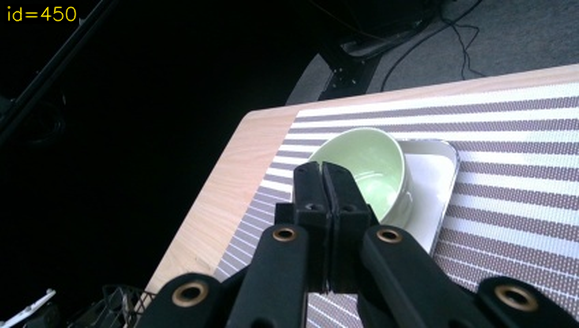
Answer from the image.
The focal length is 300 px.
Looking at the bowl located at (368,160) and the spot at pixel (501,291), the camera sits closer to the spot at pixel (501,291).
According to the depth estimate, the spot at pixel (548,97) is 25 cm from the camera.
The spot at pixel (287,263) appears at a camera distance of 6 cm.
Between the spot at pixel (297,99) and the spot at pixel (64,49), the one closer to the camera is the spot at pixel (64,49).
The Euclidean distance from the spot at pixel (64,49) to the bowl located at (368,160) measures 103 cm.
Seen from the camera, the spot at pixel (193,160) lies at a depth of 123 cm.
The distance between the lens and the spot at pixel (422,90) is 36 cm.
